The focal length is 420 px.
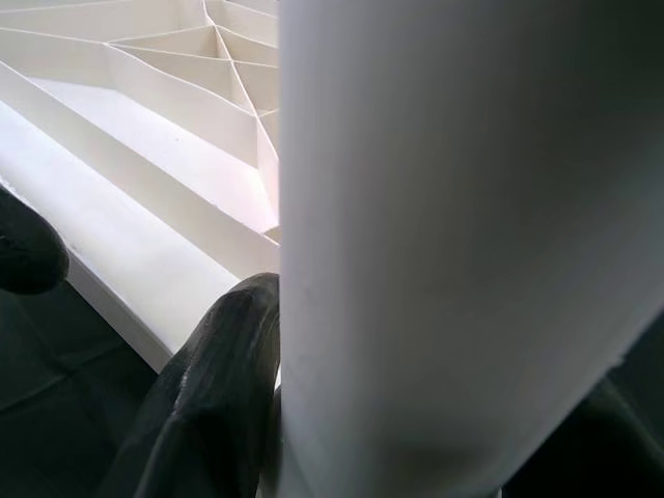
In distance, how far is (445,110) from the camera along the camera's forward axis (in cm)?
4.7

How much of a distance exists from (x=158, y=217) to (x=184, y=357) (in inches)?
4.84

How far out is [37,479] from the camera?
0.125 metres

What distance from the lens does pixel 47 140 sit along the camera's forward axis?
0.658 ft

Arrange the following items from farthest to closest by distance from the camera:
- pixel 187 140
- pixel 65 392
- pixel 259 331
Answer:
pixel 187 140 > pixel 65 392 > pixel 259 331

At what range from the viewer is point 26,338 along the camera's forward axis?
0.509ft

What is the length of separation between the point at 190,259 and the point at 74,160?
8.6cm

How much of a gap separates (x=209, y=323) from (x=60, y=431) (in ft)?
0.353

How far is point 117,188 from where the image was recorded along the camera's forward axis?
18.1 centimetres

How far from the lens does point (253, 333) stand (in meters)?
0.066

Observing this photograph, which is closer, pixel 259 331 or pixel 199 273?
pixel 259 331

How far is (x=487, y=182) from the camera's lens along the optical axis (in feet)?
0.161

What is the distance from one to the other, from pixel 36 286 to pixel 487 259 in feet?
0.301

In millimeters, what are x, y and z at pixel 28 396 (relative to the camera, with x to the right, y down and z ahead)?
(-102, 52, 142)

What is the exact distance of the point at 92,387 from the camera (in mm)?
146

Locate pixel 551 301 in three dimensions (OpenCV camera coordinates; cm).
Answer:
(2.8, 0.7, 5.4)

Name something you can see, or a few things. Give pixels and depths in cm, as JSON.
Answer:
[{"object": "leg", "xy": [466, 238], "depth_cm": 5.2}]

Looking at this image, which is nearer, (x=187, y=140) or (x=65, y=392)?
(x=65, y=392)
